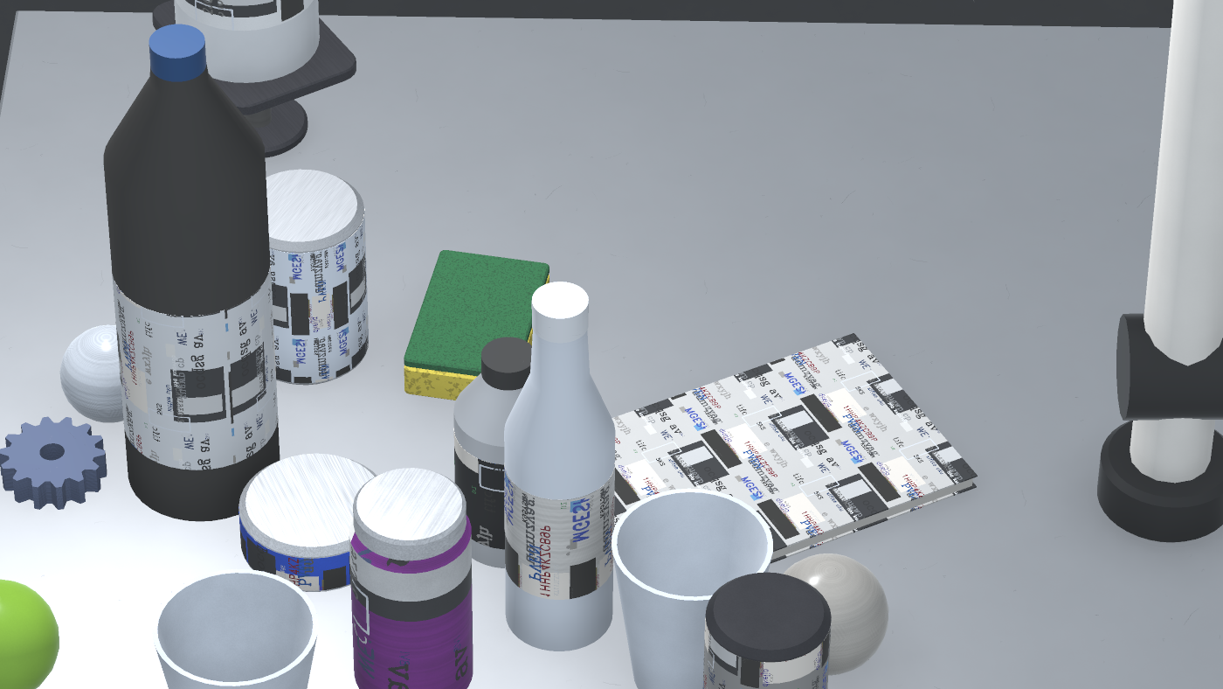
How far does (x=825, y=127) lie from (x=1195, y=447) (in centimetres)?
41.5

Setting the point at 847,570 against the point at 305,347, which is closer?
the point at 847,570

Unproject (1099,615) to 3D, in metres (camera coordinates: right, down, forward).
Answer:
(0.273, 0.152, 2.648)

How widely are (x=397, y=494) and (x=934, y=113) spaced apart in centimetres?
60.5

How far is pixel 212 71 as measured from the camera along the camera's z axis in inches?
113.56

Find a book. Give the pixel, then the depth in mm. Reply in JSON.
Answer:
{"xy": [794, 447], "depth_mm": 2737}

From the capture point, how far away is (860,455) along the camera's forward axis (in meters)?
2.732

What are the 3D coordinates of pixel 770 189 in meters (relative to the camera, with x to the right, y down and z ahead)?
(0.099, -0.096, 2.929)

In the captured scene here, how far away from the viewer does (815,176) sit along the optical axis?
9.641 ft

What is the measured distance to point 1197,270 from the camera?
8.478ft

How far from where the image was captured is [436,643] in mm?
2547

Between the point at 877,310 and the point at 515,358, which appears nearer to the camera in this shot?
the point at 515,358

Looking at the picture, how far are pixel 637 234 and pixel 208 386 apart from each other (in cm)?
36.7

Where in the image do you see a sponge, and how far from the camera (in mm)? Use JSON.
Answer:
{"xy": [468, 318], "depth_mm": 2791}

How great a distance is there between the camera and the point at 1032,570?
2.675 meters

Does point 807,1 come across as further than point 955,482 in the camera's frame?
Yes

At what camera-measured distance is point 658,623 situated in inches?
99.83

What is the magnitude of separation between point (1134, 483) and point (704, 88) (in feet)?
1.536

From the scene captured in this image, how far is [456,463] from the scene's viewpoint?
2649mm
